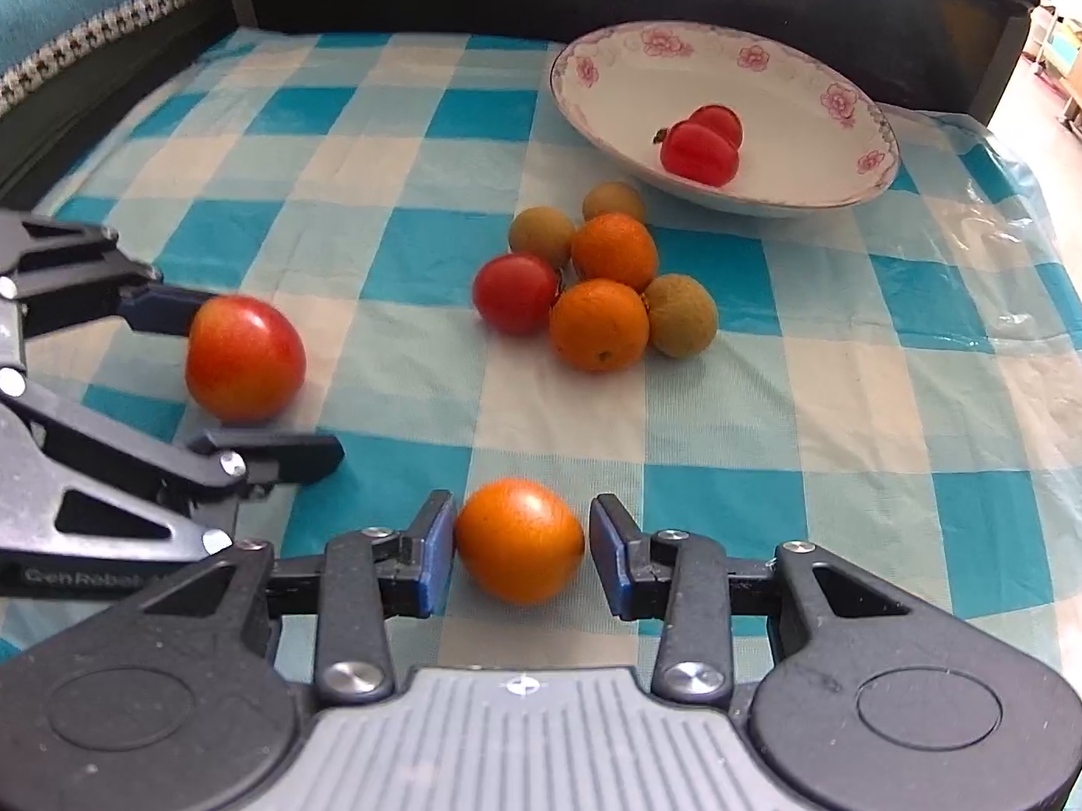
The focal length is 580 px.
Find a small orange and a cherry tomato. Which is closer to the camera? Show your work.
Small orange: at (519, 540), depth ≈ 12.6 cm
Cherry tomato: at (516, 294), depth ≈ 19.9 cm
Comparison: 12.6 < 19.9
Answer: small orange
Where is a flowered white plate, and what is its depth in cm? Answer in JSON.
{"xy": [789, 65], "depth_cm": 28.8}
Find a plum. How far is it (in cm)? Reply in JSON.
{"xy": [245, 357], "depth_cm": 16.4}
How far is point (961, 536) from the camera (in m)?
0.16
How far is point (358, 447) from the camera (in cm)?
18.8
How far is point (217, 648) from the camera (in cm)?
5.6
